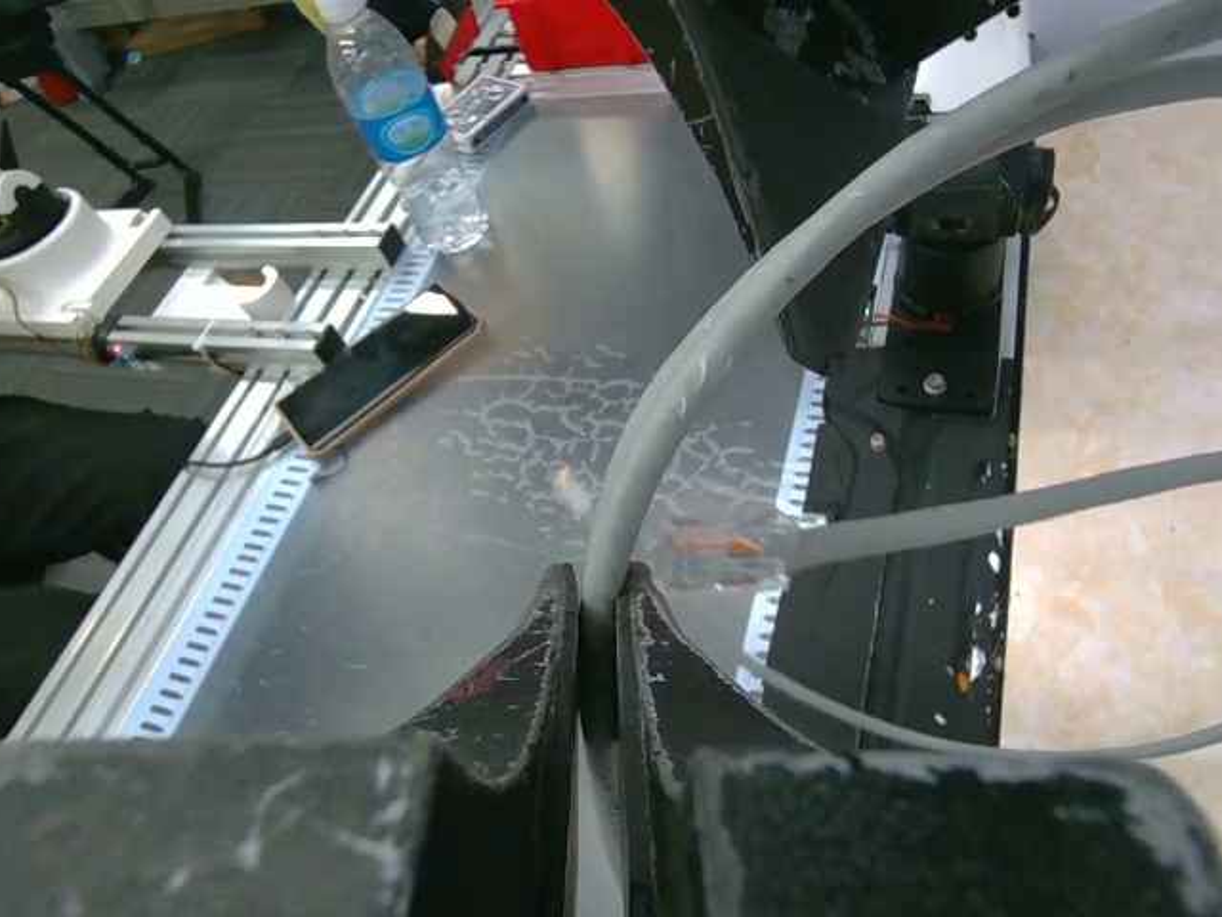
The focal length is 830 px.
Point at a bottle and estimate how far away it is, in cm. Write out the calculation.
Pixel: (380, 85)
Edges: (366, 138), (436, 103)
Size in the image = sqrt((436 - 366)**2 + (138 - 103)**2) = 78 px
Real size ~ 5.9 cm
Distance = focal length * real size / size in the image = 830 * 5.9 / 78 = 62.8 cm
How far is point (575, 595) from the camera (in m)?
0.124
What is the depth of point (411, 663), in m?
0.503
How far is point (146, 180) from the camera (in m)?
2.561
